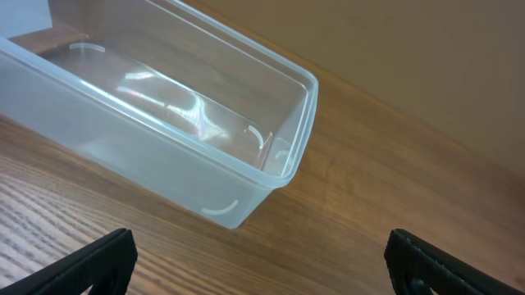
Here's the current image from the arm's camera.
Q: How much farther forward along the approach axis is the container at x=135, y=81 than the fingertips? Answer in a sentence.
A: For the fingertips to be even with the container at x=135, y=81, the arm must advance 266 millimetres.
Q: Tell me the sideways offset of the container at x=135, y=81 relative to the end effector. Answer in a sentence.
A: With respect to the gripper tips, the lateral displacement of the container at x=135, y=81 is 162 millimetres to the left.
